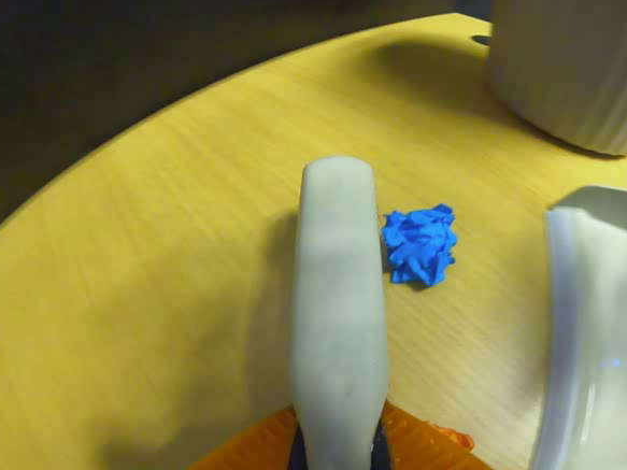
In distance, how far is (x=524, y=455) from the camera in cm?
11.0

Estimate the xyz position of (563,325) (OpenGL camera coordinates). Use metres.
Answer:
(0.136, -0.055, -0.146)

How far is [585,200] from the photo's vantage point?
0.581 ft

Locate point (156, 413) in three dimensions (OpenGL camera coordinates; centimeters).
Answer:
(-8.4, -10.4, -14.4)

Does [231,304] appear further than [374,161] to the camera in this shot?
No

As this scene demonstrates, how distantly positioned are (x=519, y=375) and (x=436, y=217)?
0.109 meters

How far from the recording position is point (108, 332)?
173mm

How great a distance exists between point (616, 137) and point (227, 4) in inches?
14.85

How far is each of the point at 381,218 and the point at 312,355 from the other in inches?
4.55

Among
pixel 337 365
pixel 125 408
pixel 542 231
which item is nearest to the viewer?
pixel 337 365

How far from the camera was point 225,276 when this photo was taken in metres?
0.190

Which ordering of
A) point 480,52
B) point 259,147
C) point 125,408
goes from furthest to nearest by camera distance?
point 480,52 → point 259,147 → point 125,408

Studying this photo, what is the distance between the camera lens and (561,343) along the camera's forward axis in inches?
5.54

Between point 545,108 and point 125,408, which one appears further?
point 545,108

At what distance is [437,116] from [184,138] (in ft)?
0.716

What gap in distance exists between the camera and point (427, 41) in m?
0.370

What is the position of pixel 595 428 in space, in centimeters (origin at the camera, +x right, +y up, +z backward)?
(14.6, -11.3, -10.5)

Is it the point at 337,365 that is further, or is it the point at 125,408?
the point at 125,408

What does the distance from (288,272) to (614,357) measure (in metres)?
0.199

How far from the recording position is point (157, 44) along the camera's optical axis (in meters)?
0.248

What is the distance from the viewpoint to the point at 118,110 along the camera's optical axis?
270mm

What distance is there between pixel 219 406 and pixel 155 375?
0.136 ft

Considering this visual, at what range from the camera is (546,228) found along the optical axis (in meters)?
0.186
